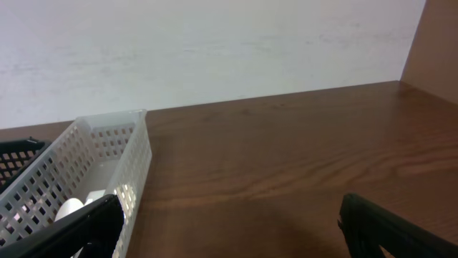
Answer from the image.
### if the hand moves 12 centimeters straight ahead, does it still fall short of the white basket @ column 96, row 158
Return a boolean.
true

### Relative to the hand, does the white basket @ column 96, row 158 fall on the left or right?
left

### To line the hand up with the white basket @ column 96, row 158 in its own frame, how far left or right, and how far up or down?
left 24.1 centimeters, down 15.6 centimeters

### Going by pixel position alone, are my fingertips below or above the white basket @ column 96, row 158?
below

